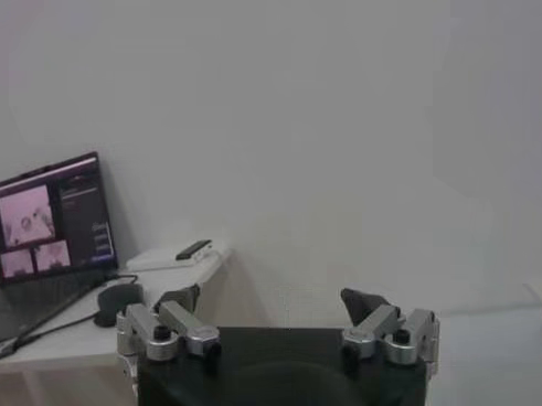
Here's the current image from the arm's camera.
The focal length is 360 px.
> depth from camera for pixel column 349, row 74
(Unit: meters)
roughly 0.612m
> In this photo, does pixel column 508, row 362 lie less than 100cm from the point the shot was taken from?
yes
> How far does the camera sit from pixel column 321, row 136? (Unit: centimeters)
roughly 64.6cm
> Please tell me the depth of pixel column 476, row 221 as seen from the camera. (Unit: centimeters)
roughly 61.0cm
